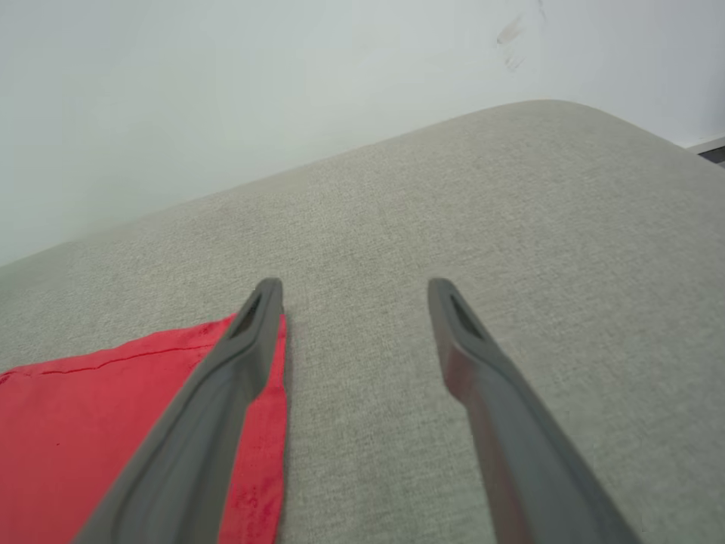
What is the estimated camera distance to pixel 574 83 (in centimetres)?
60.0

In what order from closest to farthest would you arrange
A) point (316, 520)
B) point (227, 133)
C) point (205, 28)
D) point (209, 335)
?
point (316, 520)
point (209, 335)
point (205, 28)
point (227, 133)

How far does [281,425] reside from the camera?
176 millimetres

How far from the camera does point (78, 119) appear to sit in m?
0.503

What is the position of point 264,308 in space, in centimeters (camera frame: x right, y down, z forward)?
(-2.5, 0.9, 9.4)

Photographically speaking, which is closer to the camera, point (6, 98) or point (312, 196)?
point (312, 196)

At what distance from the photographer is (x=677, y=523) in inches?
5.07

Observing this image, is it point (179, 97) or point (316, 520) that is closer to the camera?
point (316, 520)

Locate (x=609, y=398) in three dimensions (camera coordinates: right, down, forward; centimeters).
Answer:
(10.8, 5.5, 16.2)

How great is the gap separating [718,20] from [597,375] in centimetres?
76.5

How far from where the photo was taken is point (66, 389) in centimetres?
21.8

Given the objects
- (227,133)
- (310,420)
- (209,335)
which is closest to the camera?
(310,420)

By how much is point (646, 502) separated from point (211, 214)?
37.2 cm

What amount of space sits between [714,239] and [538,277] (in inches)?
4.17

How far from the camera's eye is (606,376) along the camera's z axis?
168 millimetres

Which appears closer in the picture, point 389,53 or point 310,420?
point 310,420

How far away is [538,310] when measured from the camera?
19.8 cm

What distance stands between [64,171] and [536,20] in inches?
29.49

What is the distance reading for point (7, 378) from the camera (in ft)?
0.763

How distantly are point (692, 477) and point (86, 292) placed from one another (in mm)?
400

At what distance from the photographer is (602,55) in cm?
57.8

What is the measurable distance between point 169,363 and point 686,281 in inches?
11.50

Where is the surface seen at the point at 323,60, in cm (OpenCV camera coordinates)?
(-5.6, -30.2, 51.7)
